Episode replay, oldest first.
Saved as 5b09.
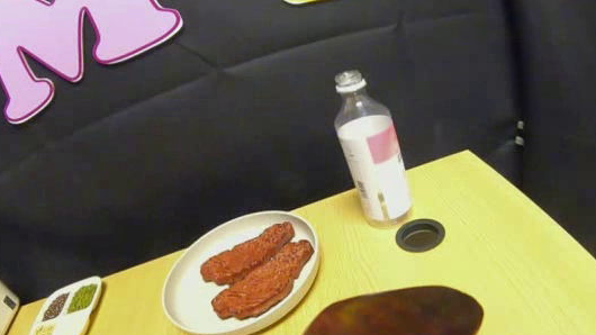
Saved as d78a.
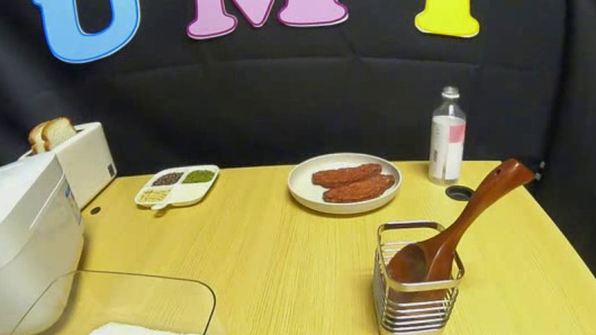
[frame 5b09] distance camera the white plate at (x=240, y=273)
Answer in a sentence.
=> It's about 15.8 inches away.
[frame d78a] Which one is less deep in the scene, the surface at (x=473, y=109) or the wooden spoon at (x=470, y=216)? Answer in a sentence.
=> That's the wooden spoon at (x=470, y=216).
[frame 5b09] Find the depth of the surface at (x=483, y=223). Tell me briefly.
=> Around 13.8 inches.
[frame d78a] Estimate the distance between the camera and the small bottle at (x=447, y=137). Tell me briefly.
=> Roughly 23.5 inches.
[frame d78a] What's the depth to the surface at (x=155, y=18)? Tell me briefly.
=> 28.8 inches, roughly.
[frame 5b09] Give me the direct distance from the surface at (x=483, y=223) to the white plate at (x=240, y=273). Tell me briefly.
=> approx 11.2 inches
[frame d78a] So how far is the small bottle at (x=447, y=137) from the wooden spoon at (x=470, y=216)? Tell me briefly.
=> Approximately 13.5 inches.
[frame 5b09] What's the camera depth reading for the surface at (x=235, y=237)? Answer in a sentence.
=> The camera is 18.9 inches from the surface at (x=235, y=237).
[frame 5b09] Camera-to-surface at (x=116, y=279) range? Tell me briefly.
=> Roughly 20.3 inches from the viewpoint.
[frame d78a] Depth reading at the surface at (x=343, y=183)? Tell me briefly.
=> Estimated at 25.8 inches.
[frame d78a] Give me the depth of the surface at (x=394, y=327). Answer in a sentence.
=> It's roughly 12.3 inches from the lens.
